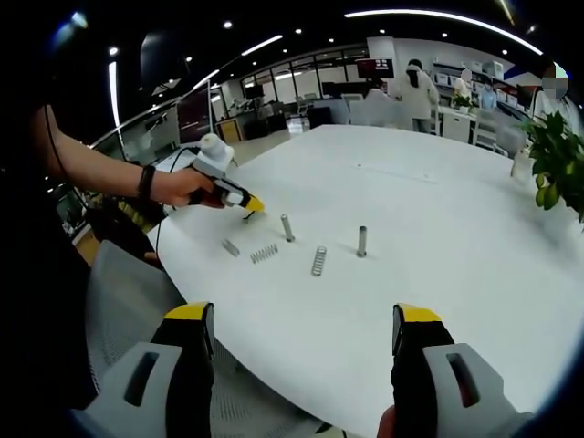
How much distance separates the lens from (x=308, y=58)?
14.106 feet

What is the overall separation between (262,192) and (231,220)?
0.130 m

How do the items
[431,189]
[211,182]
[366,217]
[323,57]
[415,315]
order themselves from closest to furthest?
[415,315] < [211,182] < [366,217] < [431,189] < [323,57]

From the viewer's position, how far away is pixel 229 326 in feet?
0.803

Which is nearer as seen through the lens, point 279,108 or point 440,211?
point 440,211

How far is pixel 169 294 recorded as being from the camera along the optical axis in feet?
1.048

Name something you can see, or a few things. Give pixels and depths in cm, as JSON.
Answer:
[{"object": "pins", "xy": [286, 227], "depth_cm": 34.6}]

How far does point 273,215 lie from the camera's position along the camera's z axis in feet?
1.453

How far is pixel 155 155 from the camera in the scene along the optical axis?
14.652 ft

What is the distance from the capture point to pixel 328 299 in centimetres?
25.7

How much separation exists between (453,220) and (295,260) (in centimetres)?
34.5

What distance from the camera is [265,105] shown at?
15.463ft

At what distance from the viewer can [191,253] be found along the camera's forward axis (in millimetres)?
392

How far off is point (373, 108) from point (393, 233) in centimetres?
115.8

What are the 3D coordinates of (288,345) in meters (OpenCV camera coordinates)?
(-0.013, 0.158, 0.213)

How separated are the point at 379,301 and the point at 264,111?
568.2 centimetres

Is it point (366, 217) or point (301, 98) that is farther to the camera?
point (301, 98)

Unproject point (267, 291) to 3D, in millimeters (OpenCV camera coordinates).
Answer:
(-49, 107, 287)
